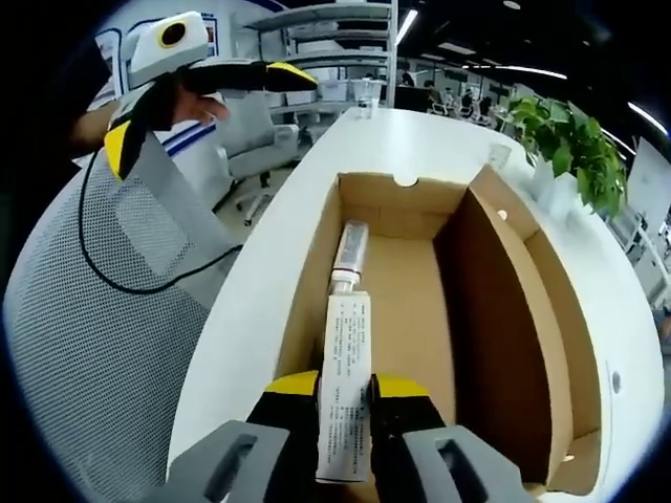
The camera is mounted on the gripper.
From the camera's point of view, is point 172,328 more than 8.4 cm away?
yes

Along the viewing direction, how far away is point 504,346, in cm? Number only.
12.8

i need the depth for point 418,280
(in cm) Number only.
23.9

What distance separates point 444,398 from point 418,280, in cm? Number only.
13.0

